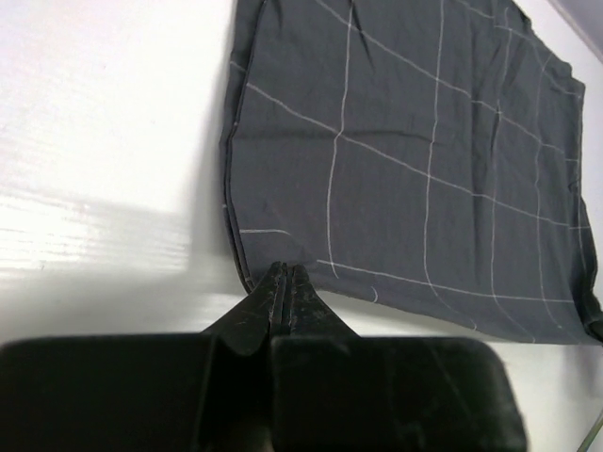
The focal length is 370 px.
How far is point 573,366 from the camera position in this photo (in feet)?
1.36

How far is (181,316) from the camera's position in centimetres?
17.5

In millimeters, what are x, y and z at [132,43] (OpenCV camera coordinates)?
(-85, -92, 180)

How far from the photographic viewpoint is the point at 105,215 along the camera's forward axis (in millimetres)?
163

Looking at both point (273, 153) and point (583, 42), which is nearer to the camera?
point (273, 153)

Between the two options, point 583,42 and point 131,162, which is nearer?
point 131,162

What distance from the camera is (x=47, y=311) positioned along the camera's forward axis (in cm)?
14.6

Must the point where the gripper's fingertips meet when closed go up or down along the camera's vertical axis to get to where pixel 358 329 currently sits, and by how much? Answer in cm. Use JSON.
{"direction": "down", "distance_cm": 4.7}

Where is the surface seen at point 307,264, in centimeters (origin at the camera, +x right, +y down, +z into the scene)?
(0.2, 1.9, 21.6)

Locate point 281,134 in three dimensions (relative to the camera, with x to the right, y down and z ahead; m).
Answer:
(-0.014, -0.058, 0.218)

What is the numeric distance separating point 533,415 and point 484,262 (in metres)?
0.16

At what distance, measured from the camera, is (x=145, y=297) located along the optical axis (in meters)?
0.17

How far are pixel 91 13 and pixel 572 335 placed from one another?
0.50 metres

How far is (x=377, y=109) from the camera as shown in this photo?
270 millimetres

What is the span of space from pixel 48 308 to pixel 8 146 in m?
0.07

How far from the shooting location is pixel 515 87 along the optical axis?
40.0 centimetres

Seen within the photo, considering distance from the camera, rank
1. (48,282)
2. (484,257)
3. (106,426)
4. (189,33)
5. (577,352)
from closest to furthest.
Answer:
(106,426), (48,282), (189,33), (484,257), (577,352)

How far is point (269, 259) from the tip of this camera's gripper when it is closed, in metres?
0.05

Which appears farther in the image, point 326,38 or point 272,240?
point 326,38

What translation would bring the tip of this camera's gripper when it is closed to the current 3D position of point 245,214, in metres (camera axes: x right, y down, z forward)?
(-0.025, -0.025, 0.047)

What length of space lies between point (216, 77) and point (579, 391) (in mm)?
506

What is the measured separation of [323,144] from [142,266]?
13.2 cm

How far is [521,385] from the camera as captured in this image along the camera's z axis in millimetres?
345

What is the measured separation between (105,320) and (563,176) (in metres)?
0.51

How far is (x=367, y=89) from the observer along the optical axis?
26.7 cm

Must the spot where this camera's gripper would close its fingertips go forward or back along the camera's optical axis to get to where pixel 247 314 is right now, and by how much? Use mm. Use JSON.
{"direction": "back", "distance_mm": 56}

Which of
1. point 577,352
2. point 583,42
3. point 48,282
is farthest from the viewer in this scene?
point 583,42
